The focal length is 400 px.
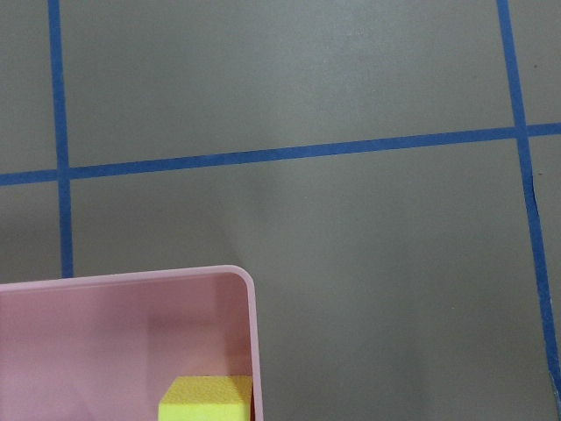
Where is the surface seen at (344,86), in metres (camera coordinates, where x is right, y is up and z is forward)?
(0.055, 0.107, 0.352)

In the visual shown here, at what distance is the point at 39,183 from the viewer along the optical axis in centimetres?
34.5

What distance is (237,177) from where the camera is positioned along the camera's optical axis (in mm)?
346

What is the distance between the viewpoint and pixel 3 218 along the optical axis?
1.123 feet

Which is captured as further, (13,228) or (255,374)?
(13,228)

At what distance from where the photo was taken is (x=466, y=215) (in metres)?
0.34

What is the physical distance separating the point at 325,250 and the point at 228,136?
0.421 ft

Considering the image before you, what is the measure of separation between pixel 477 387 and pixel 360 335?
0.341 feet

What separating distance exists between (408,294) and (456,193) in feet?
0.31

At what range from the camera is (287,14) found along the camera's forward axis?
35.8 centimetres

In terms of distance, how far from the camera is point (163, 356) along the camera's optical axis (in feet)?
1.08

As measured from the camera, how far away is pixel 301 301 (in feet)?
1.10

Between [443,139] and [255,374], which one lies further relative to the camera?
[443,139]

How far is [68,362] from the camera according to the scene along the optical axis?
328 millimetres

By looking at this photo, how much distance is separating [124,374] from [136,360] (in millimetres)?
15

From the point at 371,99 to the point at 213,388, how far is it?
267 millimetres

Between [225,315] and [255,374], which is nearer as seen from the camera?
[255,374]

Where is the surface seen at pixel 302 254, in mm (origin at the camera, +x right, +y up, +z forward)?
(19, -38, 340)

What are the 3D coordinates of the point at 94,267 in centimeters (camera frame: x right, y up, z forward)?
(-15.6, -4.9, 33.9)

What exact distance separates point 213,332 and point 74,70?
0.26 meters

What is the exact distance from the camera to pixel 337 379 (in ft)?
1.09
